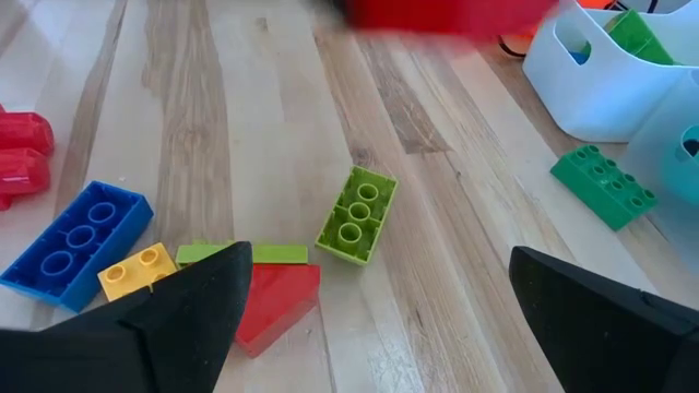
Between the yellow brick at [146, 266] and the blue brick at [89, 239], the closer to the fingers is the yellow brick.
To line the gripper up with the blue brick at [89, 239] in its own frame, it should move 151 mm to the left and 32 mm down.
